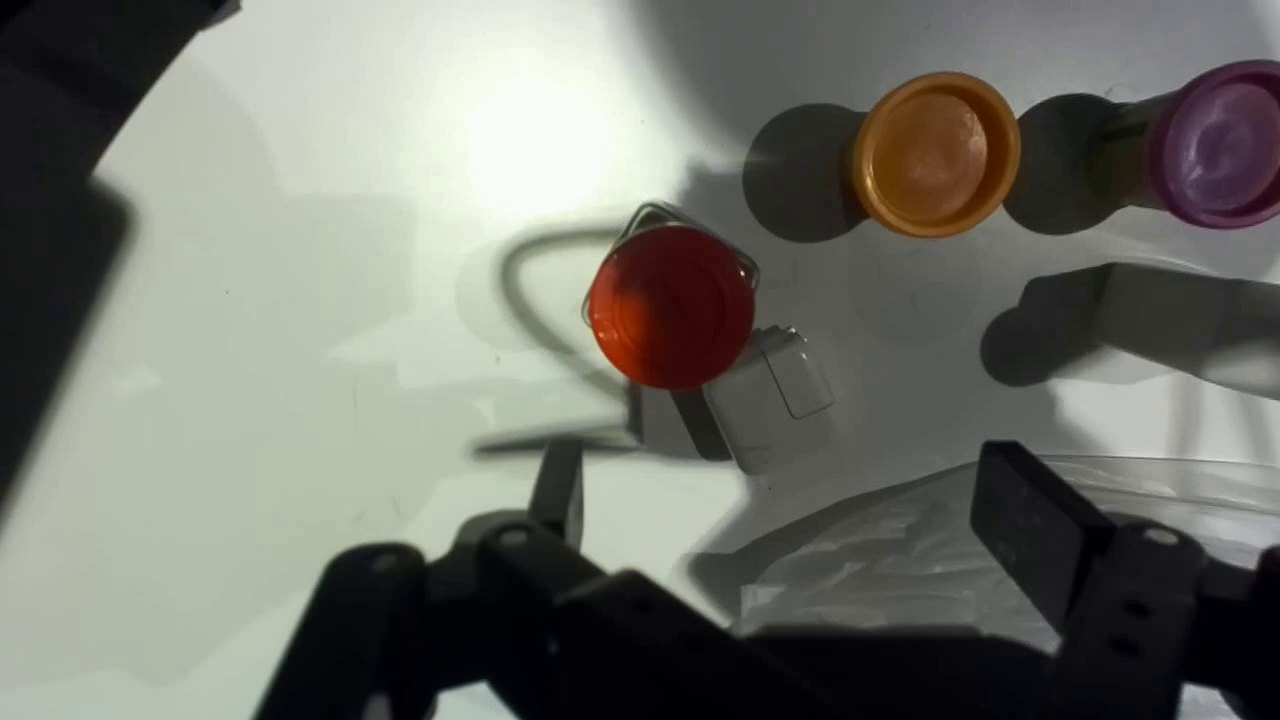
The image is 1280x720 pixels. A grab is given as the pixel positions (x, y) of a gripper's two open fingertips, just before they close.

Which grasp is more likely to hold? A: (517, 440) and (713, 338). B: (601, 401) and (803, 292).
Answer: B

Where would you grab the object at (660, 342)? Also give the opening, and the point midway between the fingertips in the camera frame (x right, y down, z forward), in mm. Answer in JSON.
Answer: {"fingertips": [[560, 303], [781, 284]], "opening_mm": 67, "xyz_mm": [8, -21, 222]}

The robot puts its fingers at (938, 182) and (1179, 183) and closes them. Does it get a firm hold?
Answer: No

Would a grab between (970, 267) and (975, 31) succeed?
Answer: Yes

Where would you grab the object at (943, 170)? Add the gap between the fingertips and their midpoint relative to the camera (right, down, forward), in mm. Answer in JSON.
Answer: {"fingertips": [[904, 259], [908, 53]], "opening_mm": 70, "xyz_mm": [92, -72, 257]}

